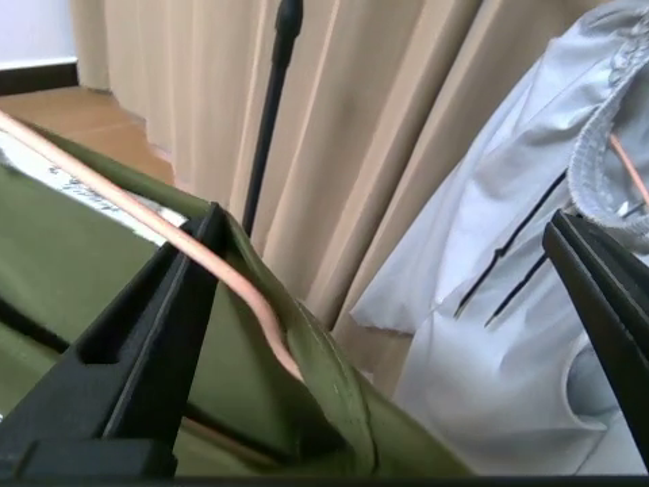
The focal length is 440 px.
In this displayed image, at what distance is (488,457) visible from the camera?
387 millimetres

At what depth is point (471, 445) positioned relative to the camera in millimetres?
399

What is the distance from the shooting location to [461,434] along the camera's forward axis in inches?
16.11

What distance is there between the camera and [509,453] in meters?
0.358

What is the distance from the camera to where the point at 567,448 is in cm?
30.8

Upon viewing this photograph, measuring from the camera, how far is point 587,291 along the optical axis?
4.50 inches

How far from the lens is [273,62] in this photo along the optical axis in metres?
0.618
